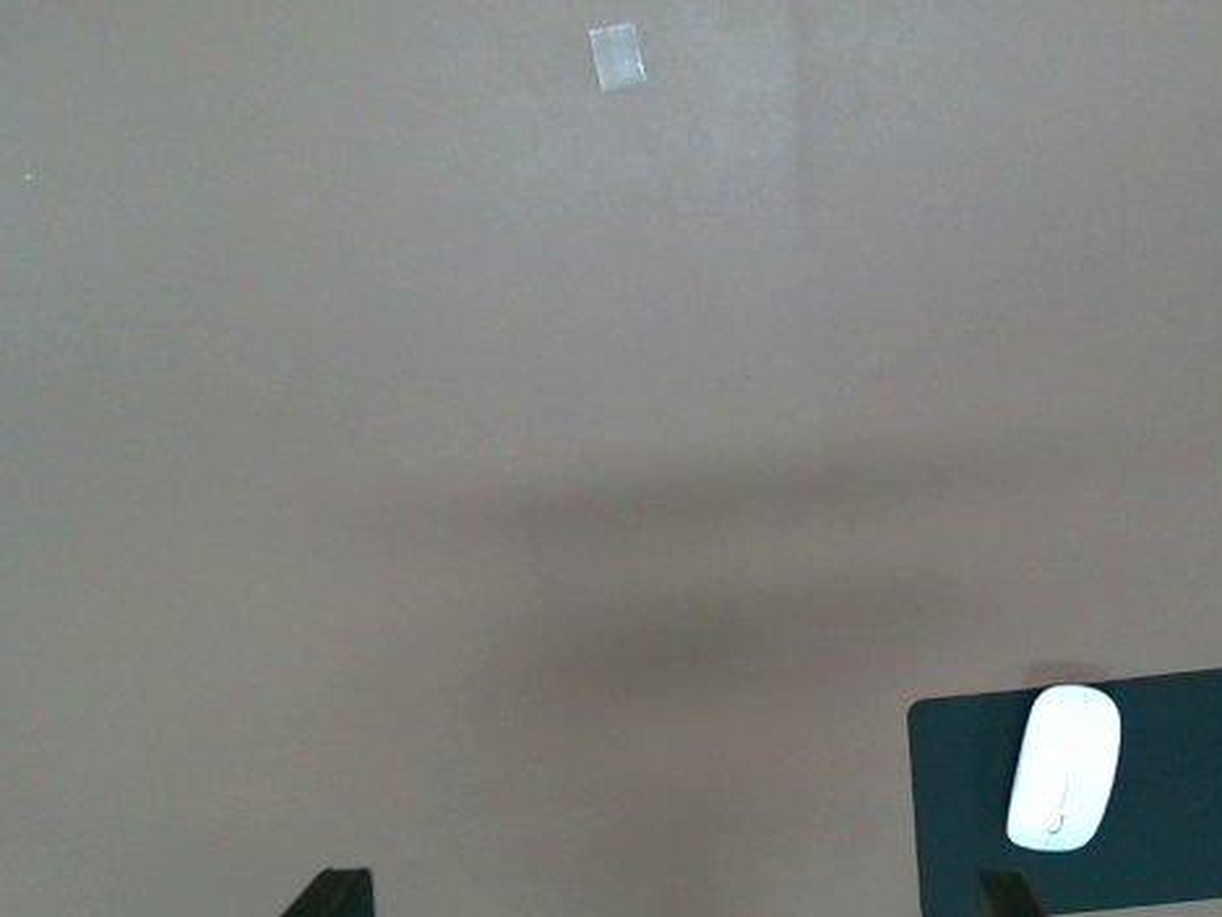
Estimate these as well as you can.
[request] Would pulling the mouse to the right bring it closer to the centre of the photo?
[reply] no
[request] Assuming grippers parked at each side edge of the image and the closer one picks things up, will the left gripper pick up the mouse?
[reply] no
